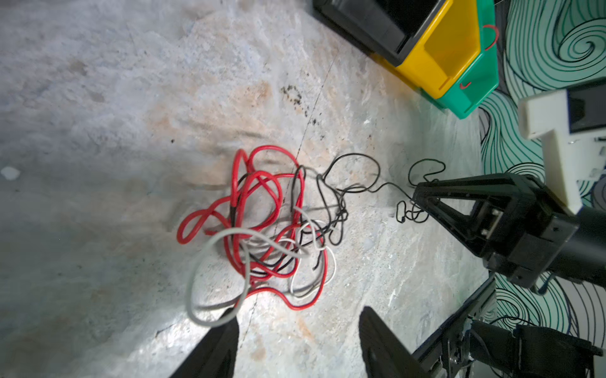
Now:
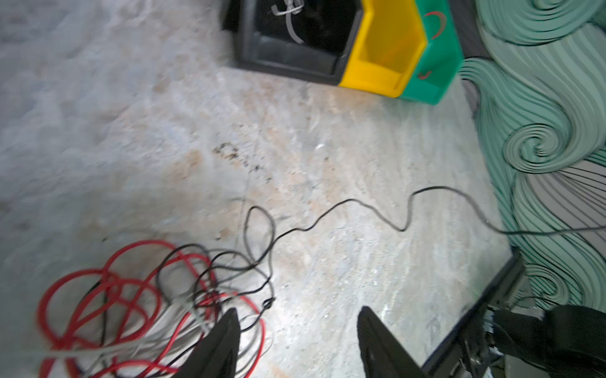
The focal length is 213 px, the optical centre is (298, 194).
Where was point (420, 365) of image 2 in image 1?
[412, 353]
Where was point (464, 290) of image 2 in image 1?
[451, 296]
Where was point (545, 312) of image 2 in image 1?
[517, 329]
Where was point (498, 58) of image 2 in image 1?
[514, 95]
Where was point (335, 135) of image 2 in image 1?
[380, 117]
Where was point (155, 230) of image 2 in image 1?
[220, 149]
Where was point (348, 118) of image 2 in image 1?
[392, 105]
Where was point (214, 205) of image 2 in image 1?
[274, 144]
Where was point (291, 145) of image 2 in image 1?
[344, 111]
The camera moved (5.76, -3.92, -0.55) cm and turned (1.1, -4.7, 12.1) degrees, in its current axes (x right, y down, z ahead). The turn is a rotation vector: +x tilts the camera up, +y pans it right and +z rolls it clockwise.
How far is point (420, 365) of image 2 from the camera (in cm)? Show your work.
In image 1: (412, 353)
Lens distortion: small, but non-square pixels can throw off triangulation
Depth by eye: about 27.7 cm
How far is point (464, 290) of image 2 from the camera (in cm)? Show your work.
In image 1: (451, 296)
Lens distortion: small
With the camera's turn undone = (451, 296) rotated by (-1.1, 4.7, -12.1) degrees = (501, 269)
Shift in x = 501 - 464 = 37 px
Pixels from centre = 501 - 298 = 203 px
Depth = (focal length * move right - pixels from centre * move ahead) / shift = (213 * 5.76 - 203 * (-0.55)) / 37 = (1226.88 - (-111.65)) / 37 = 1338.53 / 37 = 36.2 cm
